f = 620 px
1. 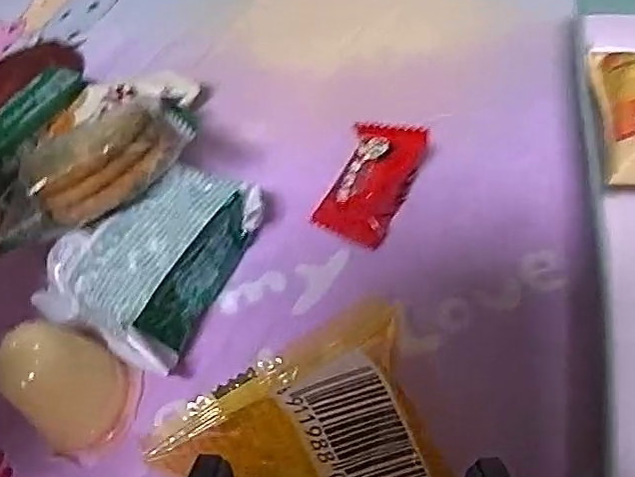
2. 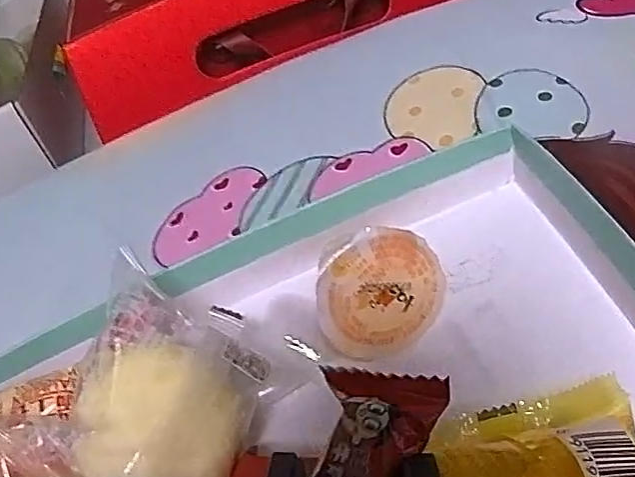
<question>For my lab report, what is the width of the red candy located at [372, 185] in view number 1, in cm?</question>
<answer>2.3 cm</answer>
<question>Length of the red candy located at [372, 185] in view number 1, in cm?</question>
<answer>Maybe 4.2 cm.</answer>
